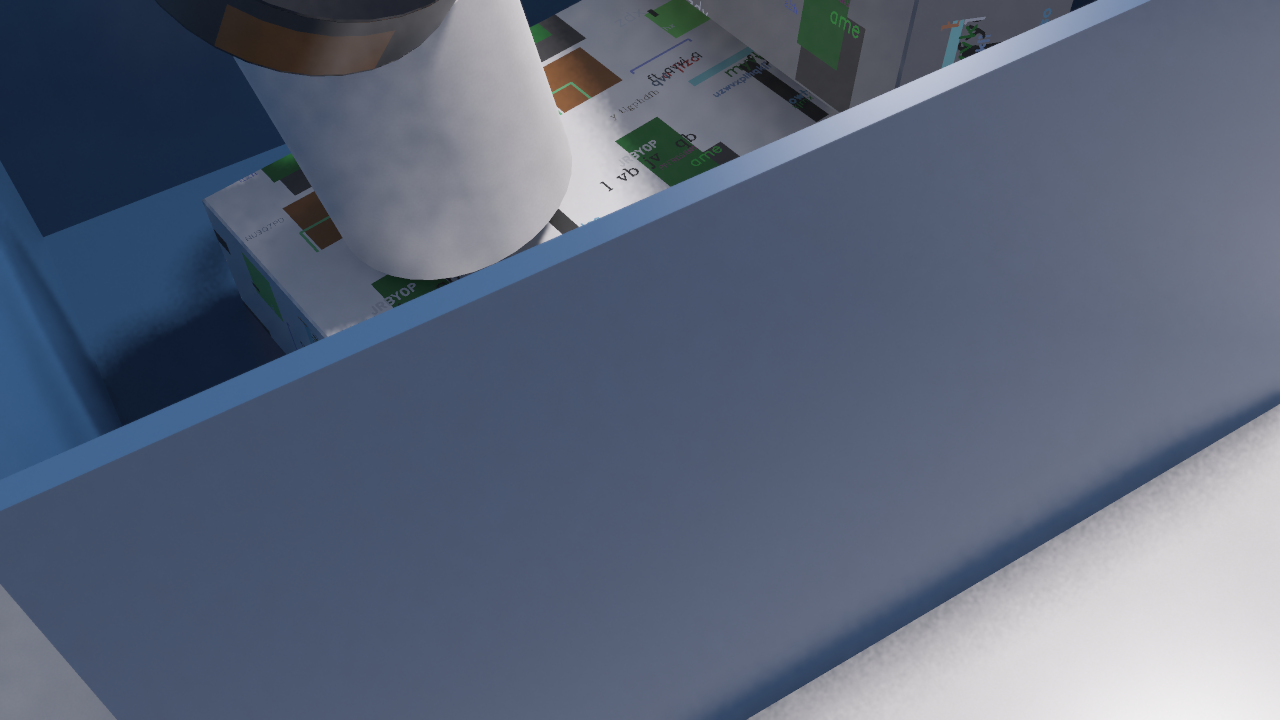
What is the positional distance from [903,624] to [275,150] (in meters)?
0.306

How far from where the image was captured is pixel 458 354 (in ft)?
0.618

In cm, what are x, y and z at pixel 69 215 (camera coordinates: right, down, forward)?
(-21.6, -5.5, 49.1)

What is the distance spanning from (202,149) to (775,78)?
0.222 metres

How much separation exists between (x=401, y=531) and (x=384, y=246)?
18.8 cm

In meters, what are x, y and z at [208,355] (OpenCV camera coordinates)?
(-0.151, -0.002, 0.455)

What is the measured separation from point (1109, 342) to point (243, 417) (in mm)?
221

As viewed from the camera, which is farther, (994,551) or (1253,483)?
(1253,483)

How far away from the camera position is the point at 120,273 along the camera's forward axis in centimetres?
48.0

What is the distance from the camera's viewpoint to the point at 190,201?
50.2 centimetres

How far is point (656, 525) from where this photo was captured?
0.849ft

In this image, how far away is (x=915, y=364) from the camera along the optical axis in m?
0.270

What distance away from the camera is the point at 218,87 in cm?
48.7

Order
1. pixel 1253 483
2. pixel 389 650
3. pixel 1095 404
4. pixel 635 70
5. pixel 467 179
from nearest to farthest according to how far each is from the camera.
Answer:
pixel 389 650
pixel 1095 404
pixel 467 179
pixel 1253 483
pixel 635 70

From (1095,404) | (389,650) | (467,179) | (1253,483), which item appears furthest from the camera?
(1253,483)

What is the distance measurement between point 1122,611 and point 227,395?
0.304 meters

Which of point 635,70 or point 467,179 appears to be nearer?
point 467,179

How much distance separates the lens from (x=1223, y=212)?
299 mm

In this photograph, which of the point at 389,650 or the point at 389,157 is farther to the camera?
the point at 389,157

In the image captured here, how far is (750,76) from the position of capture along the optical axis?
0.456 meters

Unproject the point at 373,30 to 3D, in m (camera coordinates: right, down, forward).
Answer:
(-0.059, -0.073, 0.290)

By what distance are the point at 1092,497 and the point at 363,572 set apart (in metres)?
0.260

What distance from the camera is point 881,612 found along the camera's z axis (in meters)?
0.369
